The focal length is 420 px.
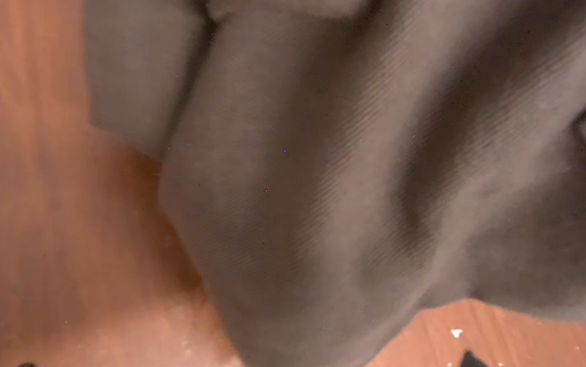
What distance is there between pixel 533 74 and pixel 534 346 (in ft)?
0.91

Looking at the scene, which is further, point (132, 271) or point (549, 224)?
point (132, 271)

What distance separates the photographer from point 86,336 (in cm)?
19.9

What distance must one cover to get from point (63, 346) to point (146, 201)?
2.90 inches

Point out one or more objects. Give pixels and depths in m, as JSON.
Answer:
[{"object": "trousers", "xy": [438, 45], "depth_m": 0.096}]

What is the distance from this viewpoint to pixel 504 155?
98mm

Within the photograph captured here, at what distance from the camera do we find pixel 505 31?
9.3 cm

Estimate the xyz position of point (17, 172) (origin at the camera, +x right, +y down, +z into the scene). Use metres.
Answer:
(-0.139, -0.005, 0.199)

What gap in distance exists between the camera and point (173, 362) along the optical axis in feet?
0.70

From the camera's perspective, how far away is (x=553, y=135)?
0.10 m

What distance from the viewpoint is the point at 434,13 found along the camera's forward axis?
91 millimetres

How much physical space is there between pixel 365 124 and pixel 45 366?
181 millimetres

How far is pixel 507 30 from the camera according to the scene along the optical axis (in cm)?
9.3

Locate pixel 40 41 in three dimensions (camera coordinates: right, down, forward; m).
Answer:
(-0.143, -0.074, 0.216)

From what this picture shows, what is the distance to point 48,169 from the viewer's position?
0.20m

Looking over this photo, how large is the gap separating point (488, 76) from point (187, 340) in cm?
18.4
